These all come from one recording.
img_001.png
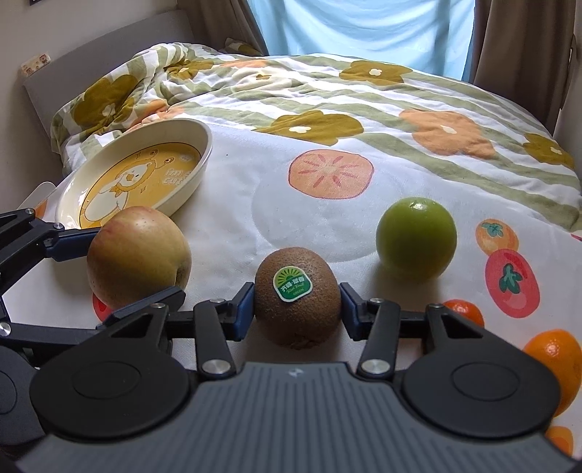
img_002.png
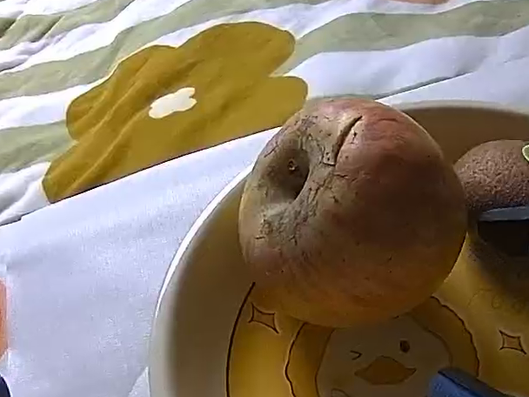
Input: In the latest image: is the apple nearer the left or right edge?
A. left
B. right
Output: B
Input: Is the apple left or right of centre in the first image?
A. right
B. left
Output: B
